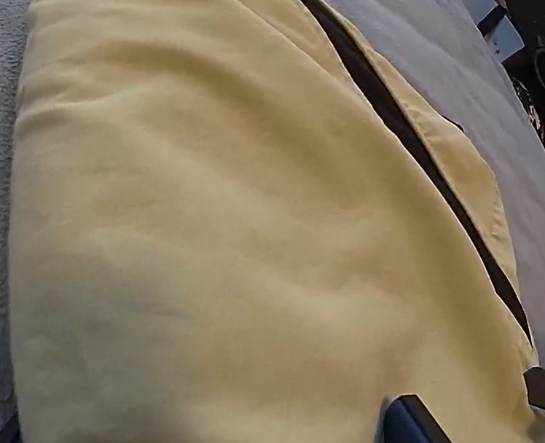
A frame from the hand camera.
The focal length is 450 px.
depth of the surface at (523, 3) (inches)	36
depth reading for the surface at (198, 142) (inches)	4
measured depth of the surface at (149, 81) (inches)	4
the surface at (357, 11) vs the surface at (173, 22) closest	surface at (173, 22)
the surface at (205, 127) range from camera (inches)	4
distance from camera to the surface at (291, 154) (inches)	5
